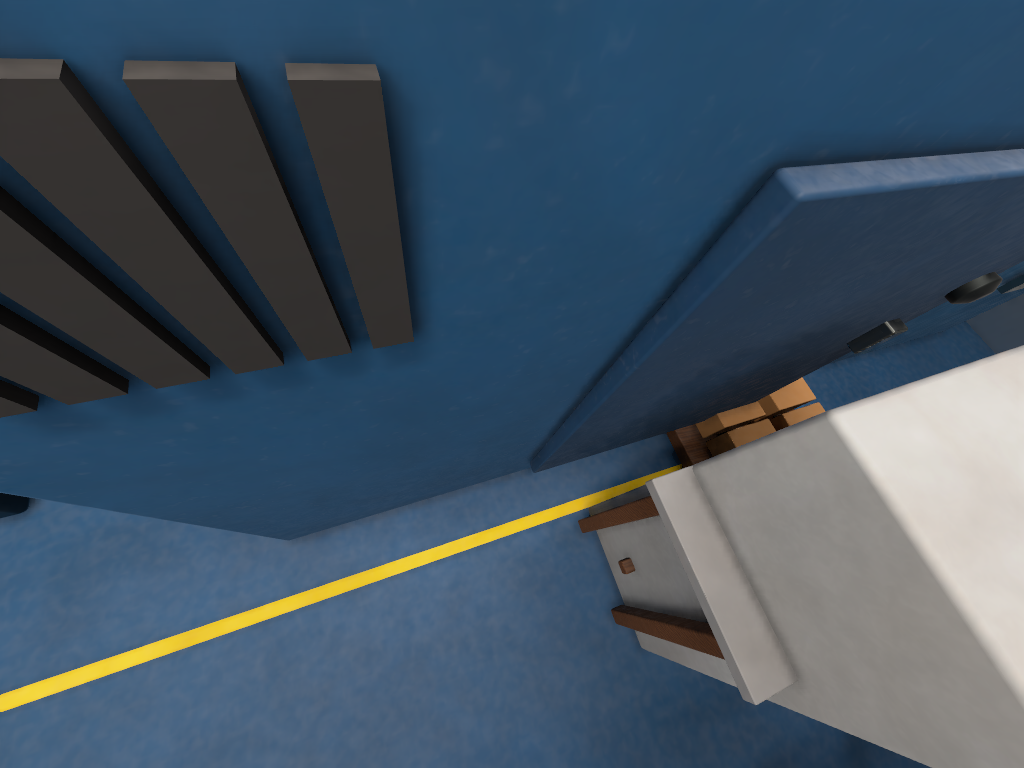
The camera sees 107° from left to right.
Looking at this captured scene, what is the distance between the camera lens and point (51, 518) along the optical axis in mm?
1703

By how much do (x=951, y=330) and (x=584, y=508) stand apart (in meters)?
3.823

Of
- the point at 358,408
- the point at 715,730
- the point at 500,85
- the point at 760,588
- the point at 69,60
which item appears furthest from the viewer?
the point at 715,730

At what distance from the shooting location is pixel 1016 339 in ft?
10.307

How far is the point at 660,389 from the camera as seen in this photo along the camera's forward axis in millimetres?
1151

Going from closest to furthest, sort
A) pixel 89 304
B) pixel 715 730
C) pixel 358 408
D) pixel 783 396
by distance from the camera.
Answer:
pixel 89 304 → pixel 358 408 → pixel 715 730 → pixel 783 396

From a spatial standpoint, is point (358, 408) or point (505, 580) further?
point (505, 580)

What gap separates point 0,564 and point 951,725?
10.267 ft

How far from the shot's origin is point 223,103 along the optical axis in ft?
0.827

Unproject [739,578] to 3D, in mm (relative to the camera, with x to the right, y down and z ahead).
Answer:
(661, 565, 1099)

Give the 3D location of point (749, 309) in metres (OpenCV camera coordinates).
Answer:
(0.487, -0.153, 0.775)

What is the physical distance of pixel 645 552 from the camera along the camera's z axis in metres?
1.614

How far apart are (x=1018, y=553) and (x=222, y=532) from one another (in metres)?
2.584

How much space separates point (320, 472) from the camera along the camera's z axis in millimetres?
1055

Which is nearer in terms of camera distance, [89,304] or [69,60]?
[69,60]

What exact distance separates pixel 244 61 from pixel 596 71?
0.269 metres

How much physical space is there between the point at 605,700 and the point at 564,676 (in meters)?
0.213

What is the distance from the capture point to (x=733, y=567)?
3.641 feet

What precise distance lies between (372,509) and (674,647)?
1431 mm

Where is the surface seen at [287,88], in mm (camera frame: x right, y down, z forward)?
(-161, -212, 272)

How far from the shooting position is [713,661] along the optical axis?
133.7cm

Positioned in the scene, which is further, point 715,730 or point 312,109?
point 715,730

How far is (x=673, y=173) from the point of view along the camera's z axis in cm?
46.6
